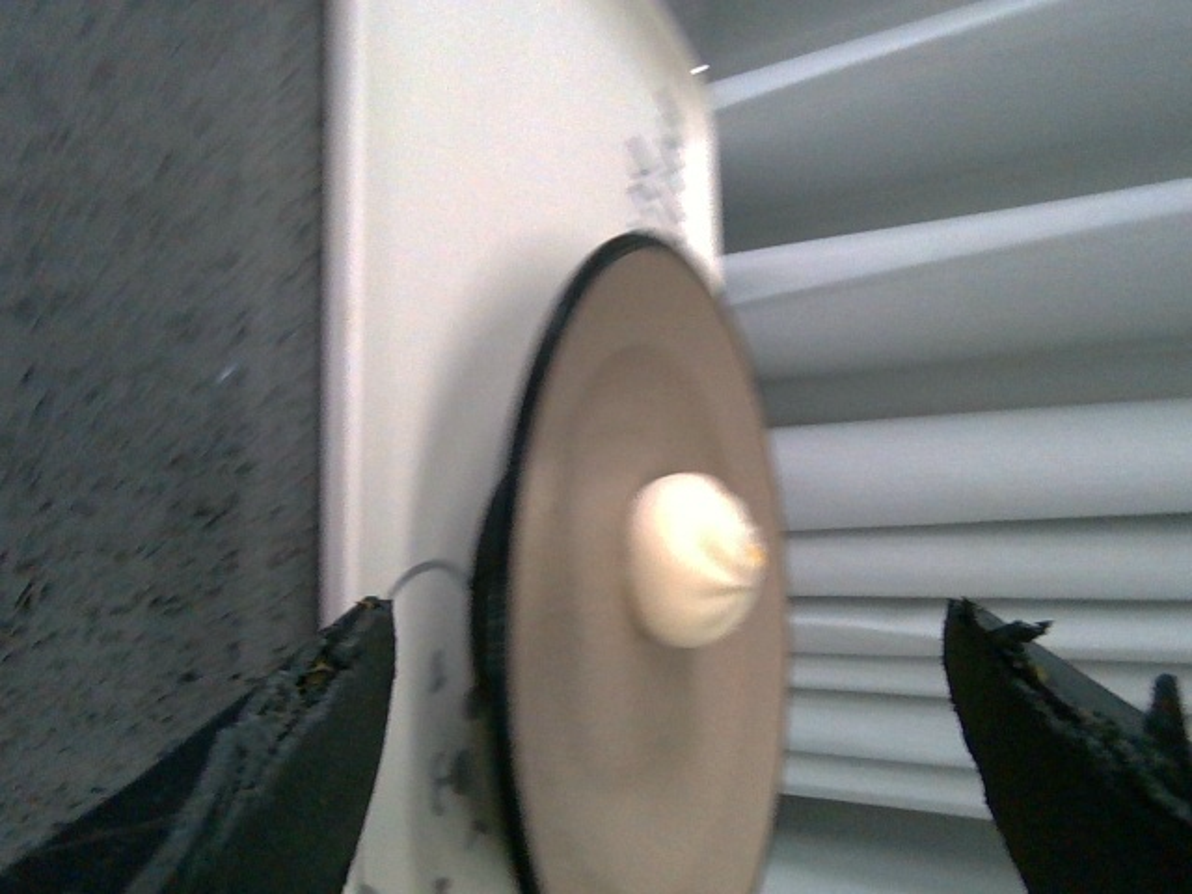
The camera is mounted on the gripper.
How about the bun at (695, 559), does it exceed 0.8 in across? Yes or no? Yes
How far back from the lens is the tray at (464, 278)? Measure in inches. Approx. 8.7 in
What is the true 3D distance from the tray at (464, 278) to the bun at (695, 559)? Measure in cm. Approx. 11.1 cm
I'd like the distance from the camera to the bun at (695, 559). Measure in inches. Approx. 9.2 in
